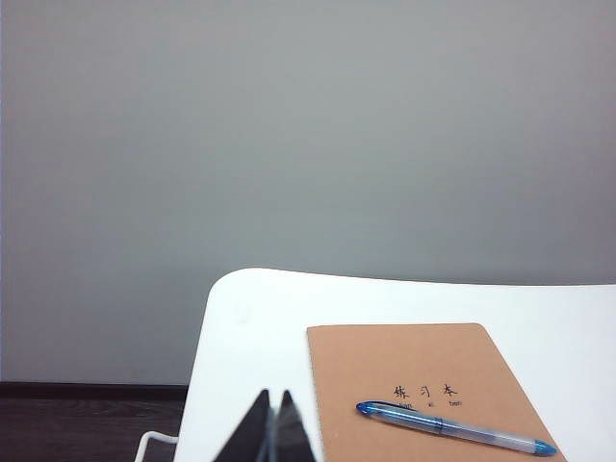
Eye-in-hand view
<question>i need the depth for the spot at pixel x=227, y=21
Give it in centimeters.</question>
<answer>64.9 cm</answer>
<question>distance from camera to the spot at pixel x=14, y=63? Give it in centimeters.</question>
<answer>66.5 cm</answer>
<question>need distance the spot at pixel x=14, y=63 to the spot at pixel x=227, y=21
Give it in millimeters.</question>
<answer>333 mm</answer>
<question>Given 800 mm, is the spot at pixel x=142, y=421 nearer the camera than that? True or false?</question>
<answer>False</answer>
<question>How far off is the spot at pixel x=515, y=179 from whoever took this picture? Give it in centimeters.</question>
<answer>82.4 cm</answer>
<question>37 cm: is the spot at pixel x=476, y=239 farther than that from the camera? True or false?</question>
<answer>True</answer>
